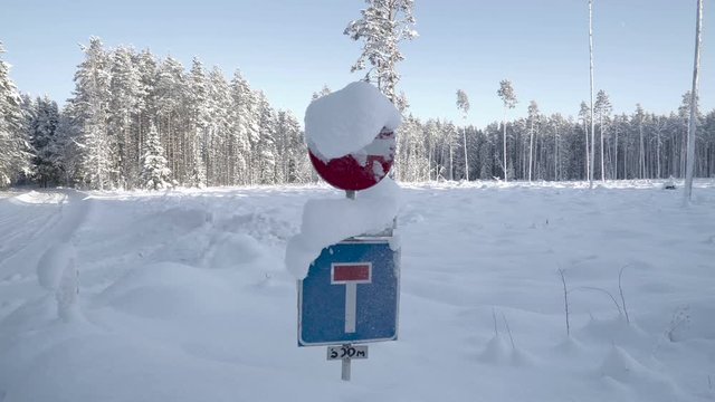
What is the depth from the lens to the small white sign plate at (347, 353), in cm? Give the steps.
Edges: (326, 353), (368, 351)
Physical size across the view: about 23.5 cm
Size in the image = sqrt((368 - 326)^2 + (353 - 351)^2) = 42 px
Focal length: about 390 px
Distance from the camera = focal length * physical size / size in the image = 390 * 23.5 / 42 = 218.2 cm
